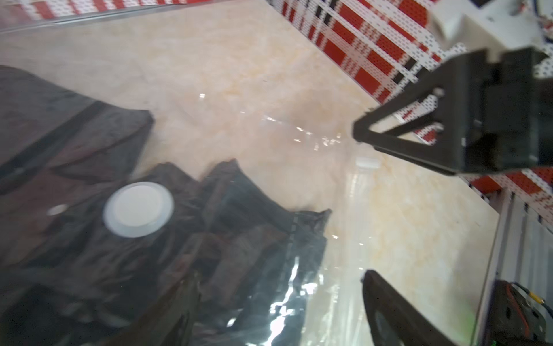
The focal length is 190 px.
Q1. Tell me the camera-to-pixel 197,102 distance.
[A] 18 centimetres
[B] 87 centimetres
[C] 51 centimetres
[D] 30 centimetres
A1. [D]

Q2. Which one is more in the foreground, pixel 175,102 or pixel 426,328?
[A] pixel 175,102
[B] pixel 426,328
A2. [B]

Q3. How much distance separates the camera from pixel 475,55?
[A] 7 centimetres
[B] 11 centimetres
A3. [B]

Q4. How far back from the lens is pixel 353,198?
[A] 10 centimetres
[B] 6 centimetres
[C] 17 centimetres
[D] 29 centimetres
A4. [D]

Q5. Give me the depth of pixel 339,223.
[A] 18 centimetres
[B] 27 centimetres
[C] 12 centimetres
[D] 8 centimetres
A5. [B]

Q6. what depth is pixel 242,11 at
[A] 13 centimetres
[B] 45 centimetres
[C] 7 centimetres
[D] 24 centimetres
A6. [B]

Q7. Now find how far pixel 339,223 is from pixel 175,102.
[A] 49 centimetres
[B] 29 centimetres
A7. [B]

